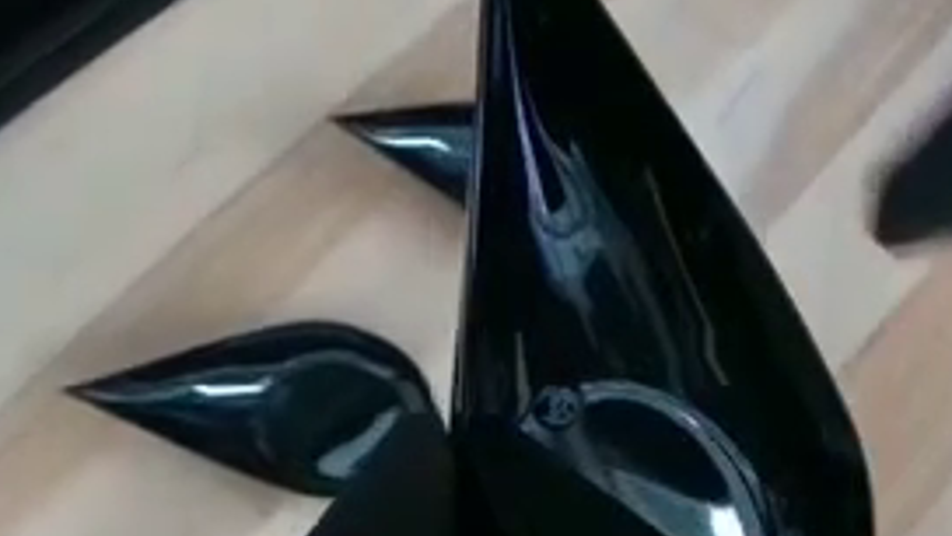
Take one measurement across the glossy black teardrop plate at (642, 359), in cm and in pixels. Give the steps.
Real size ≈ 3.3 cm
Opposite edges: (456, 397), (737, 212)
Apparent size = √((737 - 456)² + (397 - 212)²) = 336 px
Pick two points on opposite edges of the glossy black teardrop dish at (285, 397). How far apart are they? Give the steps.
Real size ≈ 3.9 cm
Opposite edges: (228, 462), (282, 326)
Apparent size = √((282 - 228)² + (462 - 326)²) = 146 px
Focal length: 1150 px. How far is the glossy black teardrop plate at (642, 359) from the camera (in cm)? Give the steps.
Depth = focal length · real size / apparent size = 1150 · 3.3 / 336 = 11.3 cm
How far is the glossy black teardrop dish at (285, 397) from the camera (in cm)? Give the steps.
Depth = focal length · real size / apparent size = 1150 · 3.9 / 146 = 30.7 cm
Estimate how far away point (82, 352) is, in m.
0.318
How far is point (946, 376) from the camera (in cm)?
34.8
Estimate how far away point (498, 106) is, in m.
0.103
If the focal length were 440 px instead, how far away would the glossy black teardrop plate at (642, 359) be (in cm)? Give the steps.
Depth = focal length · real size / apparent size = 440 · 3.3 / 336 = 4.3 cm
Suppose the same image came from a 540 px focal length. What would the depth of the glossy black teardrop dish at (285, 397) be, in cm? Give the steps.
Depth = focal length · real size / apparent size = 540 · 3.9 / 146 = 14.4 cm
